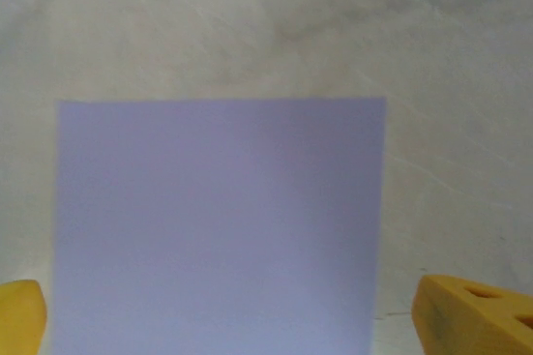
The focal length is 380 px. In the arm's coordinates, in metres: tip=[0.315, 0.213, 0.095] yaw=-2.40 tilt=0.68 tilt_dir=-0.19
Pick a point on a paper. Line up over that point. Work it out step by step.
Paper: at (219, 221)
Spot straight below the gripper: (307, 248)
Gap right in the image ≈ -0.043 m
Gap up in the image ≈ 0.009 m
Image right, in the arm's axes = (cos(yaw), sin(yaw)) = (cos(-2.40), sin(-2.40)) = (-0.737, -0.675)
Image up, in the arm's axes = (-sin(yaw), cos(yaw)) = (0.675, -0.737)
Move = gap right × image right + gap up × image up = -0.043 × (-0.737, -0.675) + 0.009 × (0.675, -0.737) = (0.038, 0.022) m
New position = tip + move = (0.315, 0.213) + (0.038, 0.022) = (0.353, 0.235) m
Length of the move = √(0.038² + 0.022²) = 0.044 m
Lined up before moving (within 0.02 m)? 0.044 ≥ 0.02, so no
